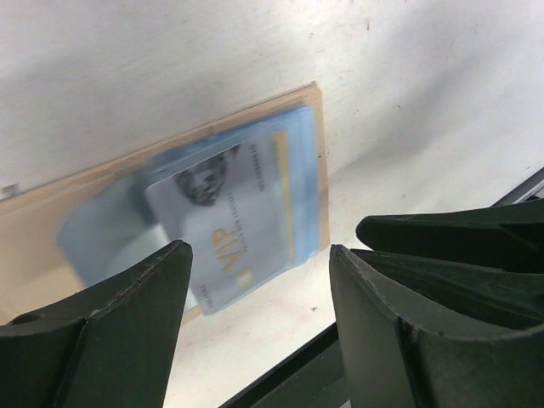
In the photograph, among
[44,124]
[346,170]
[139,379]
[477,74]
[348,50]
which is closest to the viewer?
[139,379]

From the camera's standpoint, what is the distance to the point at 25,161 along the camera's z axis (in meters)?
0.126

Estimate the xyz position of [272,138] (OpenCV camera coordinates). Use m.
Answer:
(0.000, -0.031, 0.177)

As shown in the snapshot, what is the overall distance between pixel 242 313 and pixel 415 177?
0.504ft

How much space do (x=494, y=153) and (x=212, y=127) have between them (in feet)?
0.872

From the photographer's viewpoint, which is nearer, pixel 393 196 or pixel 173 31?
pixel 173 31

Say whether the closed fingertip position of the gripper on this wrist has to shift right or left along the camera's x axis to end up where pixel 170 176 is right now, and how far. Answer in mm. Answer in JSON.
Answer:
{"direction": "left", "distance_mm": 37}

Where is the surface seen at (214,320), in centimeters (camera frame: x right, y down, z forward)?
(-3.5, 7.1, 22.1)

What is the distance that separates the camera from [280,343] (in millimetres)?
280

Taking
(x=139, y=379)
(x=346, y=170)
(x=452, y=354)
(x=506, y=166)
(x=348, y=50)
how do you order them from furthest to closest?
(x=506, y=166) → (x=346, y=170) → (x=348, y=50) → (x=139, y=379) → (x=452, y=354)

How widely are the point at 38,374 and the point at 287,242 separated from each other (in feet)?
0.527

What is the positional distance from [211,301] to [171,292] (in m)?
0.084

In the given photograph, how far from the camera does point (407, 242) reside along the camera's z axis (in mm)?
176

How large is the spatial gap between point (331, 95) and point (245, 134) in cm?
5.1

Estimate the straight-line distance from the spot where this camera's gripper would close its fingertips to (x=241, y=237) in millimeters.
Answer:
36

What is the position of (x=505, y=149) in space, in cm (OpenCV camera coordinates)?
(20.4, -4.8, 32.0)

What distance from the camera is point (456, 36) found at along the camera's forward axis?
0.700 ft

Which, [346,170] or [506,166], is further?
[506,166]

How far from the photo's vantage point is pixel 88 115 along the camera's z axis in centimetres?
13.0

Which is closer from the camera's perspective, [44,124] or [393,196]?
[44,124]

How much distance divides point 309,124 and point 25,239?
13.3 centimetres

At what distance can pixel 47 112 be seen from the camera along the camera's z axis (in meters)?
0.122

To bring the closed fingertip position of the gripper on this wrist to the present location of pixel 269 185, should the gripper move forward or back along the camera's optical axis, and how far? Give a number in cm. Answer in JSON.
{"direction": "forward", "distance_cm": 3.5}

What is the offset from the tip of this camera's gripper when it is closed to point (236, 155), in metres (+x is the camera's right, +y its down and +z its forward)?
(-0.011, -0.041, 0.019)

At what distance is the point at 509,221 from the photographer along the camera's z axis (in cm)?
14.8

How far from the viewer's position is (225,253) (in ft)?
0.602

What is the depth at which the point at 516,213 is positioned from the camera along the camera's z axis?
5.94 inches
